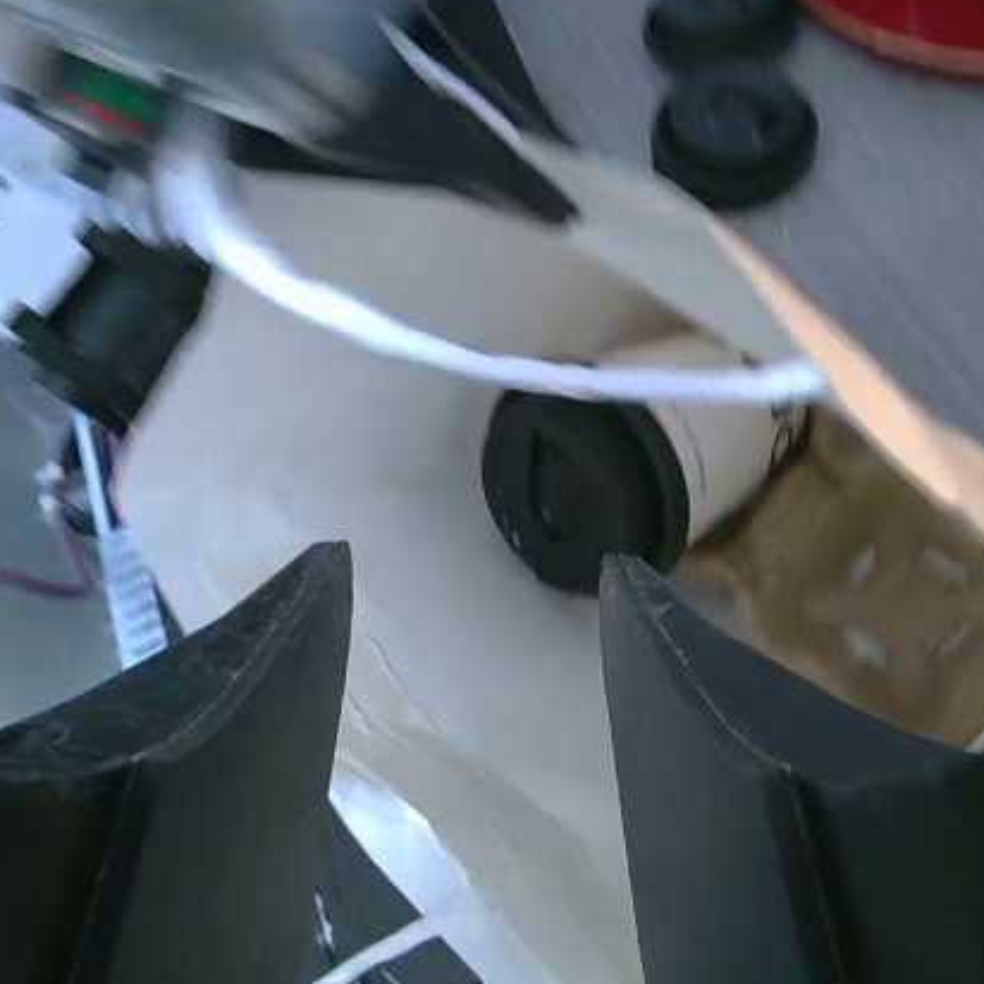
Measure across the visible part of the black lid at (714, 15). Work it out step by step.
True size ≈ 8.4 cm
Edge pixels: (645, 28), (793, 1)
Size in the image = √((793 − 645)² + (28 − 1)²) = 150 px
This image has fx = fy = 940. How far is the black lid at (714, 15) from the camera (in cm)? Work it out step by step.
Depth = focal length × true size ÷ size in the image = 940 × 8.4 ÷ 150 = 52.6 cm
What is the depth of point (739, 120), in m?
0.50
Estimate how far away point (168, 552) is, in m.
0.24
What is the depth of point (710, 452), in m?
0.32
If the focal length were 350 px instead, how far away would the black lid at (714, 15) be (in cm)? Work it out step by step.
Depth = focal length × true size ÷ size in the image = 350 × 8.4 ÷ 150 = 19.6 cm
